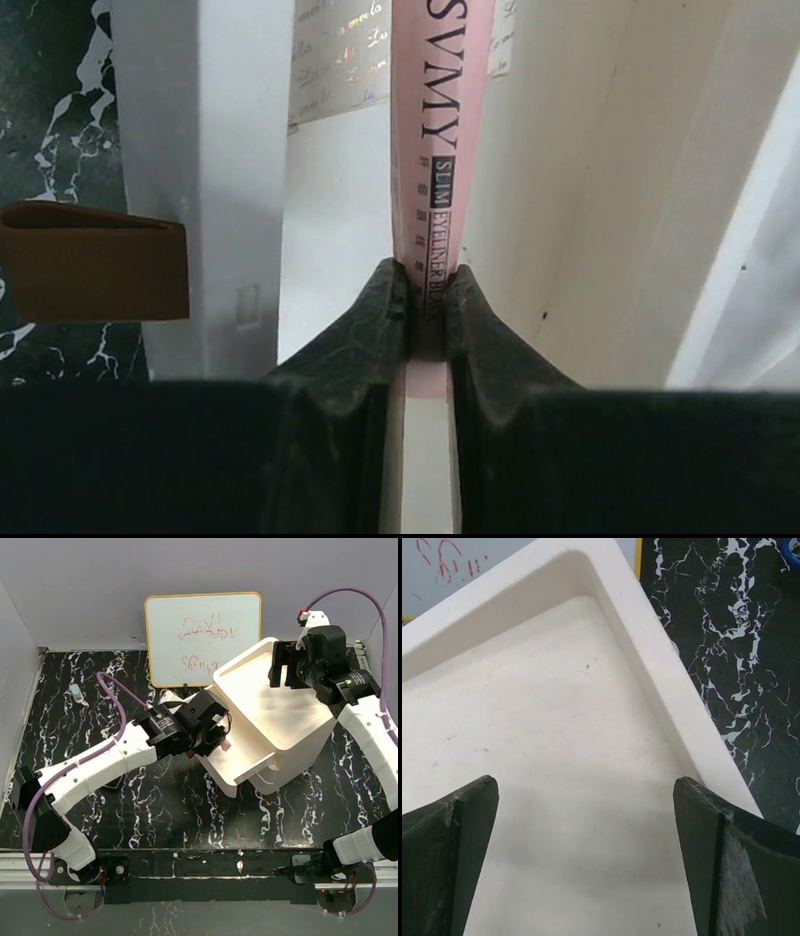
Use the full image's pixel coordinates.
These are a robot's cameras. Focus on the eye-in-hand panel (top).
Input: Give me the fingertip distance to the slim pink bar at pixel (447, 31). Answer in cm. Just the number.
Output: 7.5
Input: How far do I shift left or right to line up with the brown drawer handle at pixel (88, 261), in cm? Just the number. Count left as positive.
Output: 5.9
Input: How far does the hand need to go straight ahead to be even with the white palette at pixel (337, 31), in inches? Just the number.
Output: 1.7
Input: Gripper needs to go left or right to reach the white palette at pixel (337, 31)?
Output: left
